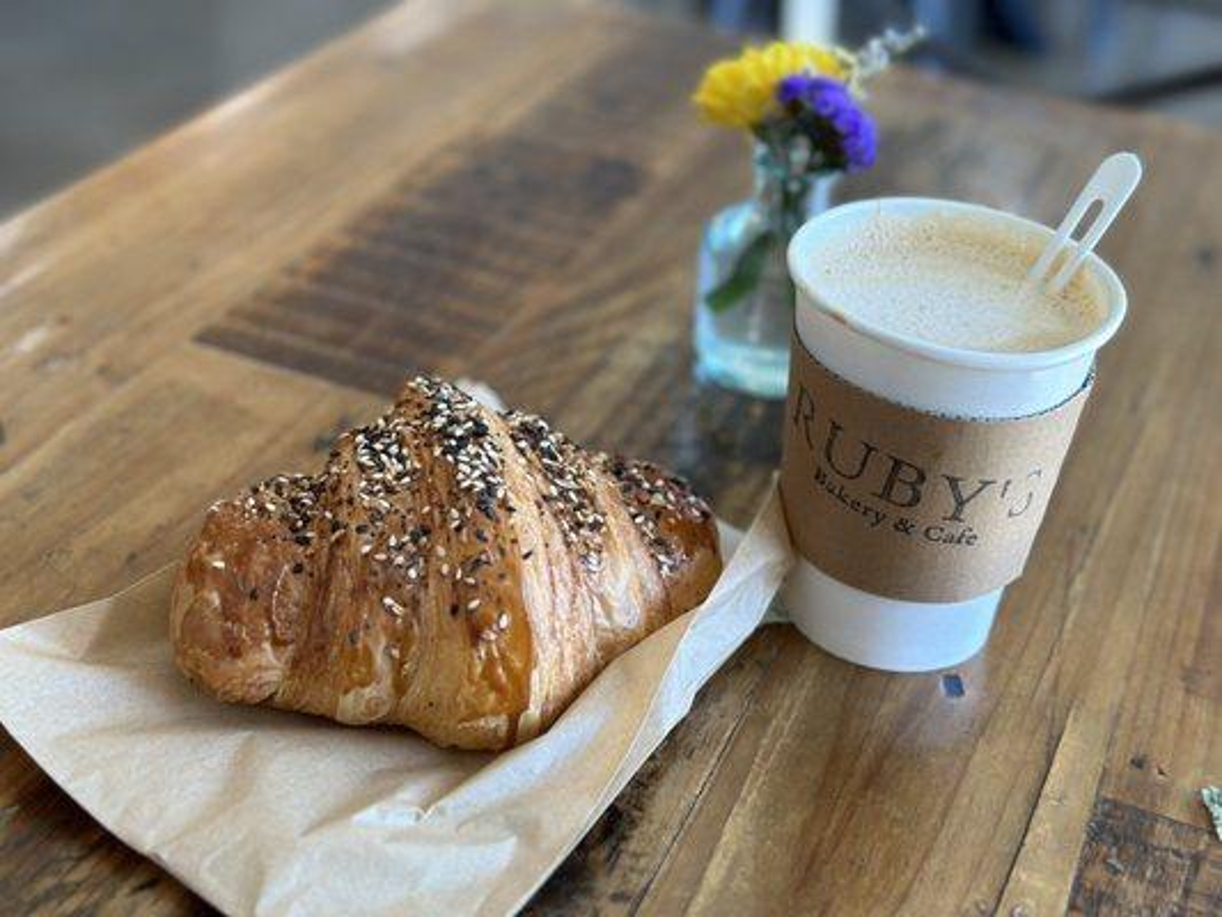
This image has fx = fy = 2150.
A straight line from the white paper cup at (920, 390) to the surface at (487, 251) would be 30.9 centimeters long.
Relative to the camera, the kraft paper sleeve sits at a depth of 59.5 centimeters.
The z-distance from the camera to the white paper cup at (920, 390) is 57.9 centimeters.
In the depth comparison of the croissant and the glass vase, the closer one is the croissant.
